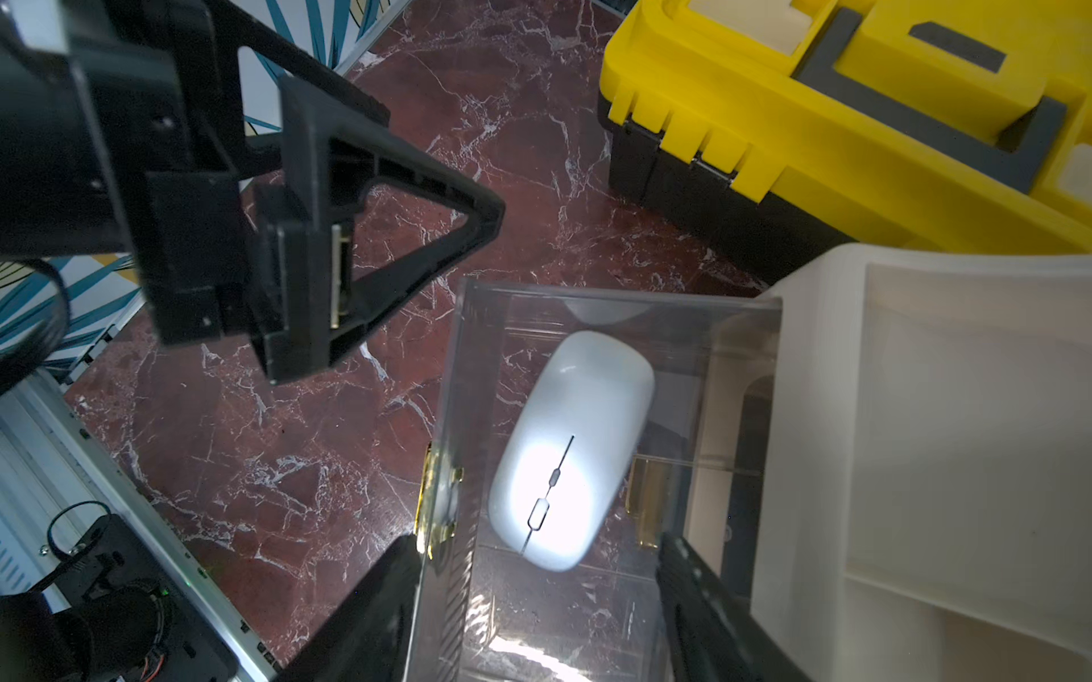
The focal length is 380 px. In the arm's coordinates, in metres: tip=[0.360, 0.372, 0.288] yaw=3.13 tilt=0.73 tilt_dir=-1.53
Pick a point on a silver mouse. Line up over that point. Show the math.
Silver mouse: at (574, 449)
Where the gripper would land: (548, 504)
Offset right in the image ≈ 0.013 m
Offset up in the image ≈ 0.022 m
Image right, in the arm's axes = (cos(yaw), sin(yaw)) = (cos(3.13), sin(3.13)) = (-1.000, 0.012)
Image up, in the arm's axes = (-sin(yaw), cos(yaw)) = (-0.012, -1.000)
Move = offset right × image right + offset up × image up = 0.013 × (-1.000, 0.012) + 0.022 × (-0.012, -1.000) = (-0.013, -0.022) m
New position = tip + move = (0.360, 0.372) + (-0.013, -0.022) = (0.347, 0.350) m
Distance to move = √((-0.013)² + (-0.022)²) = 0.026 m
Lined up to begin with (within 0.02 m)? 0.026 ≥ 0.02, so no
